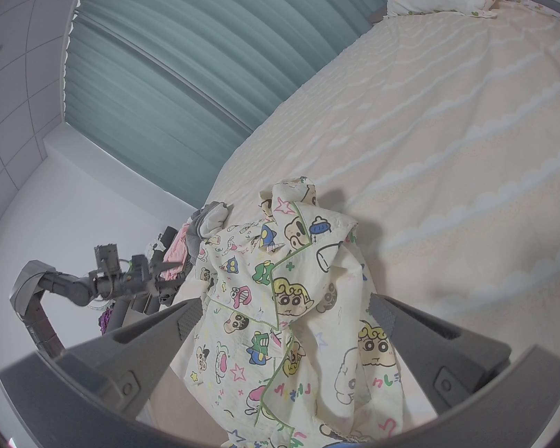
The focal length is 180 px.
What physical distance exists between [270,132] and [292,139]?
366 millimetres

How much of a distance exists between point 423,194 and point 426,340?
165 mm

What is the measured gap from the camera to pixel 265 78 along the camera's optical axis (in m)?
1.13

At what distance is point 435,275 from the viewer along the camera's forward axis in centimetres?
12.3

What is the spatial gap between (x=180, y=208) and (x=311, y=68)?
241.8 cm

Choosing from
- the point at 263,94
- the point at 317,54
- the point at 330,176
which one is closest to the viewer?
the point at 330,176

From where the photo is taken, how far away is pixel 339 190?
26.5 centimetres

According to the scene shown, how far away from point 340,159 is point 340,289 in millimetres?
226

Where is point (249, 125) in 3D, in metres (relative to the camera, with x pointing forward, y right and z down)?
(1.491, -0.281, -0.899)

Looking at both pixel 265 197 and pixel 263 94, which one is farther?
pixel 263 94

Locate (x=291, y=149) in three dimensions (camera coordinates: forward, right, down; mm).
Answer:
(488, 34, -215)

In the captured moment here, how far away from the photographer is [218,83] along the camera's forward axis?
1.17 meters

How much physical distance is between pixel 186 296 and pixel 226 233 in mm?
338

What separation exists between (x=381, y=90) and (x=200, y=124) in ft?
5.65

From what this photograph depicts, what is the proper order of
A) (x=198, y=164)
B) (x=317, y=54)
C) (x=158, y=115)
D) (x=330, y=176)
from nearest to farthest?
(x=330, y=176)
(x=317, y=54)
(x=158, y=115)
(x=198, y=164)

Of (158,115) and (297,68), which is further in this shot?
(158,115)

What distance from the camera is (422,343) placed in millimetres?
48

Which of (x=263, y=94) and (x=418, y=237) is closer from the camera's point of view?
(x=418, y=237)

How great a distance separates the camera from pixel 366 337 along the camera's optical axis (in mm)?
137

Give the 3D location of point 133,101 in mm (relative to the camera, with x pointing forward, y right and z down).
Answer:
(1257, -1510, -1219)

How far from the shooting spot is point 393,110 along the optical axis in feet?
0.78

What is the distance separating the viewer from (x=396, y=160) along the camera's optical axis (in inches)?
7.84

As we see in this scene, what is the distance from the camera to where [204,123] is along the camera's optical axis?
1493 millimetres
